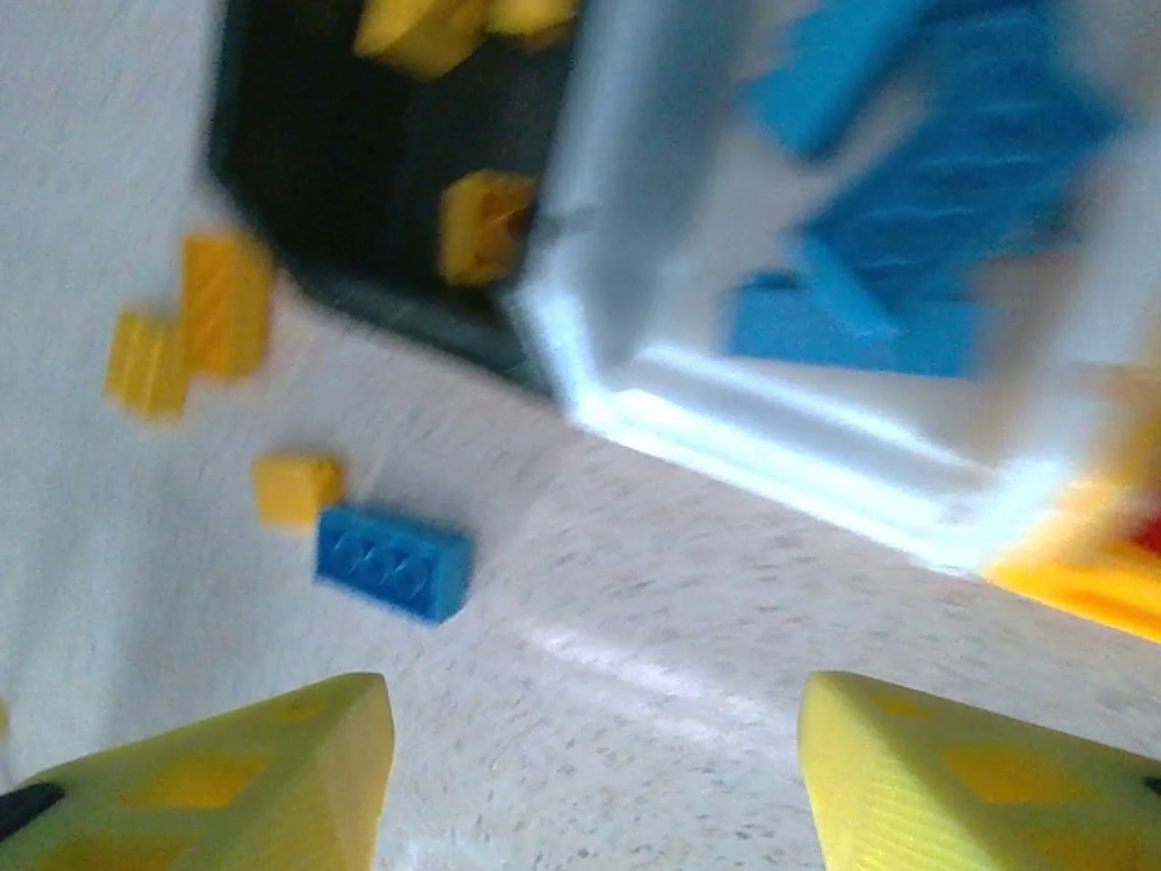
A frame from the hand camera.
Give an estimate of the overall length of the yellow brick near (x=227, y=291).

6.1cm.

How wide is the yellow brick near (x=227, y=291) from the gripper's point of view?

My estimate is 3.6cm.

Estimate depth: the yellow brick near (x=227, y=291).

The depth is 29.8cm.

